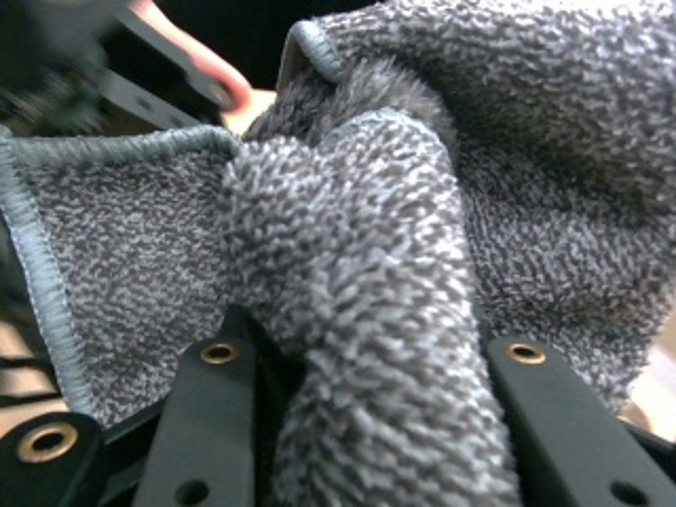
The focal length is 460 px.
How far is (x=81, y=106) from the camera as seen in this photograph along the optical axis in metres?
0.111

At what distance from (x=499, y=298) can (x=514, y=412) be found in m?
0.037

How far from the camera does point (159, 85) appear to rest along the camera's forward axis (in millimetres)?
135

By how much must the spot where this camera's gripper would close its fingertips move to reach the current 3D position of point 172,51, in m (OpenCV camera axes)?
(-0.050, -0.066, 0.018)

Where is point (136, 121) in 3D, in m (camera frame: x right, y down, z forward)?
(-0.055, -0.036, 0.122)

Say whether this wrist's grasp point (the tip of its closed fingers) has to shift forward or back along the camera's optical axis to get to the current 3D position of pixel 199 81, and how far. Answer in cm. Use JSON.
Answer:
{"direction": "forward", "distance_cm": 2.8}

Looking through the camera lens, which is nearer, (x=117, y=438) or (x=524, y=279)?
(x=117, y=438)

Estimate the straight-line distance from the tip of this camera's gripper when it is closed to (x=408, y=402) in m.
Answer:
0.056

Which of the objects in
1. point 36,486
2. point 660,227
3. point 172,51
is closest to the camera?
point 36,486

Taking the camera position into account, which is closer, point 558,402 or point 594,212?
point 558,402

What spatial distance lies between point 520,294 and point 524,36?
5.0 cm

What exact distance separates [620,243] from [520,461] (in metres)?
0.053

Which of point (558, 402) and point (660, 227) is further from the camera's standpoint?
point (660, 227)

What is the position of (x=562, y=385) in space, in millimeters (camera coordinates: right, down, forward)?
(33, 20, 70)

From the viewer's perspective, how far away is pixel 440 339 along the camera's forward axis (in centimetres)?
6.2

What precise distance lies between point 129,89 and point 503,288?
0.108m

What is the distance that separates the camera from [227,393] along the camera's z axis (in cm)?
6.5

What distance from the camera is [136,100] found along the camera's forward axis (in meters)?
0.122

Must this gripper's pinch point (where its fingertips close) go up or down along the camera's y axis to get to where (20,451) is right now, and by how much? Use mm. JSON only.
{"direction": "down", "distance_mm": 19}

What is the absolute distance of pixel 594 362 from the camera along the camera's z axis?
105 millimetres

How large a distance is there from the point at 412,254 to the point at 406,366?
0.015 metres

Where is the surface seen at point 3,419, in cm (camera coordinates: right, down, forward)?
(-14.9, 7.4, 19.4)

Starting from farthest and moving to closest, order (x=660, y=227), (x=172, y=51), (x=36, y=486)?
(x=172, y=51), (x=660, y=227), (x=36, y=486)

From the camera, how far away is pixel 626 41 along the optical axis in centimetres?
8.0

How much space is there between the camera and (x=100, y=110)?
0.115 metres

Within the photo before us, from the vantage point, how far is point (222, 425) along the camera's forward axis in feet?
0.194

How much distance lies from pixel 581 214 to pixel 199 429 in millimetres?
82
